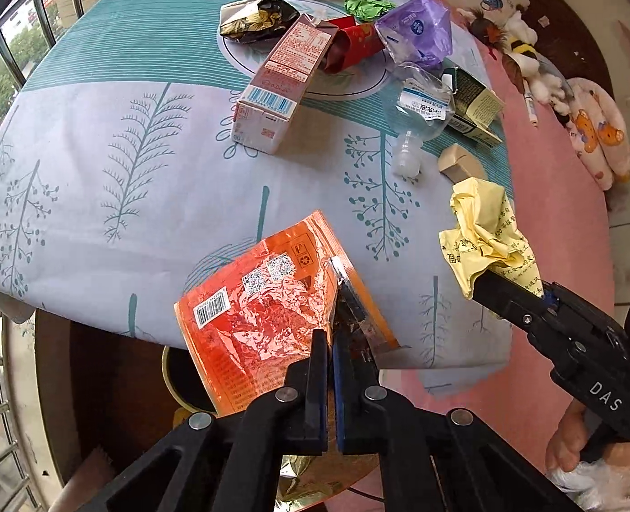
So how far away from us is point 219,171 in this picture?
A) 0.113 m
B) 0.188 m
B
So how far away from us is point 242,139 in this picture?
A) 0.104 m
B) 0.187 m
B
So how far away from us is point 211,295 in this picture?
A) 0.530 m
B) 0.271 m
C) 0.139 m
C
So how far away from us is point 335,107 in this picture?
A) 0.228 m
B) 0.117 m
A
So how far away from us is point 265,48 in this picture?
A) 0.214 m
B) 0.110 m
A
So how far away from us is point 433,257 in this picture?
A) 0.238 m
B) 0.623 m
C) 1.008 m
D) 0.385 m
A
